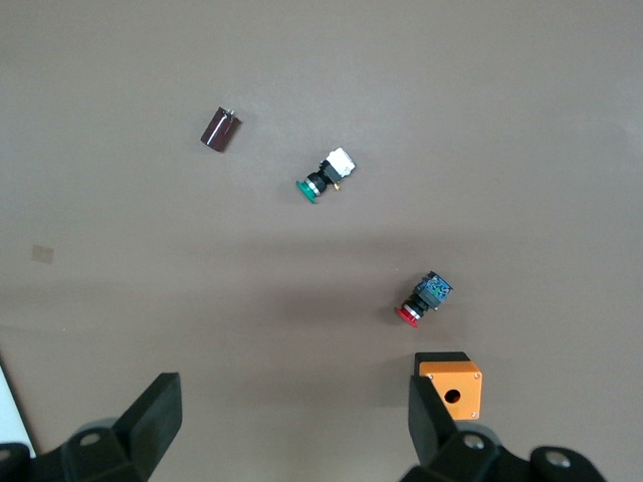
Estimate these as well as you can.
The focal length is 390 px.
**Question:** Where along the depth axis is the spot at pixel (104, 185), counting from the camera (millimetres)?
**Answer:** 538 mm

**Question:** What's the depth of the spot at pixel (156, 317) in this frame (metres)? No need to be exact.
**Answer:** 0.57 m

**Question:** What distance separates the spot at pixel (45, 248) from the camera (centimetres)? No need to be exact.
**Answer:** 55 cm

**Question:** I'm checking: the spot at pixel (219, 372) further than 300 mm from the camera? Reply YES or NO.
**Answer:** YES

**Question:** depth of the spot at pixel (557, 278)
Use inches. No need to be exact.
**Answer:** 22 in

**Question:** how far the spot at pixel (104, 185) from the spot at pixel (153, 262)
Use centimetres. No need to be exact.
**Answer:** 13 cm

